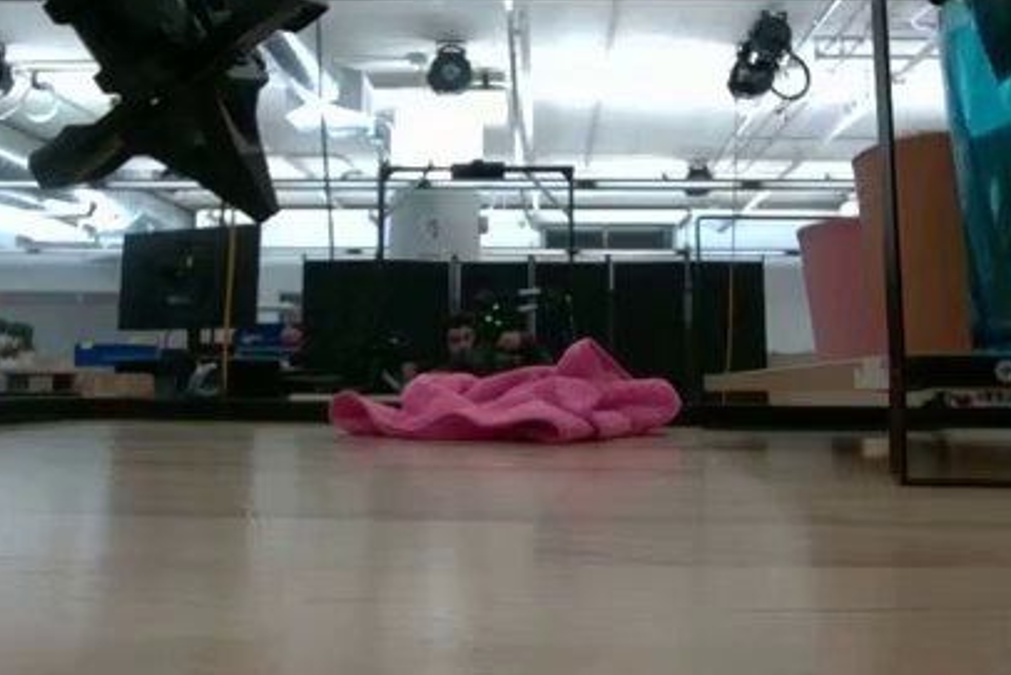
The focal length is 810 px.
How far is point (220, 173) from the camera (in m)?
0.442
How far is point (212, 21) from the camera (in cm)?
44.9
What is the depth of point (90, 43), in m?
0.418
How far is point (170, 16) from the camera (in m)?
0.418
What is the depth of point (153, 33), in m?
0.407
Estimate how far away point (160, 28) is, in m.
0.406
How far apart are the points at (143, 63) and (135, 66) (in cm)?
0.4
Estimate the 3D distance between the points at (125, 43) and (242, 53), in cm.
5.6
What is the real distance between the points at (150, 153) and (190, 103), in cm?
3.7
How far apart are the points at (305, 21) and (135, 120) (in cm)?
10.4
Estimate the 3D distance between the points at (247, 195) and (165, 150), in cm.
4.7
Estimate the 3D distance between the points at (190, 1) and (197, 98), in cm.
7.7
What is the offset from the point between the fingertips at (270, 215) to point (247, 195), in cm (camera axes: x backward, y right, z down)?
0.4, -1.1, -1.1
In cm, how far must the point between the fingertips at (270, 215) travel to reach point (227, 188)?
2.7
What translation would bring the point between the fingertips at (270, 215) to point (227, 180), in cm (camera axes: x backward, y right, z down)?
1.1, -2.0, -1.8
